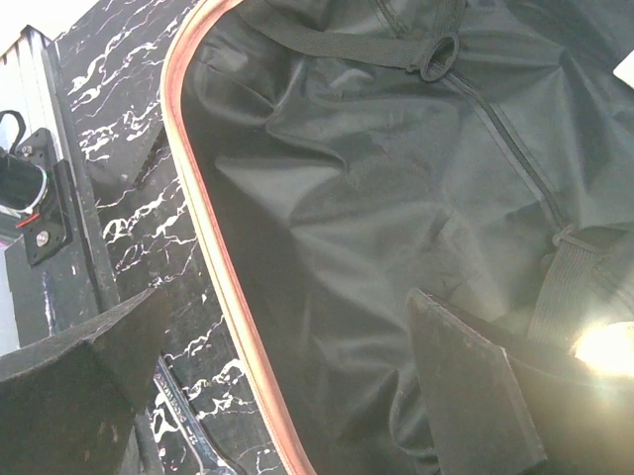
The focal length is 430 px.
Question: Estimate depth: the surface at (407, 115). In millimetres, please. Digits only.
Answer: 341

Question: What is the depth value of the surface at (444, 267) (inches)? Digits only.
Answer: 11.8

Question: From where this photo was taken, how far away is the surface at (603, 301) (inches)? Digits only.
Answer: 10.4

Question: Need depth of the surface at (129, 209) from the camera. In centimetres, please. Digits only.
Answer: 47.2

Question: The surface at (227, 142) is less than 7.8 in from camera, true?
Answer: No.

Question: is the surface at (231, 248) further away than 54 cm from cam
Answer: No.

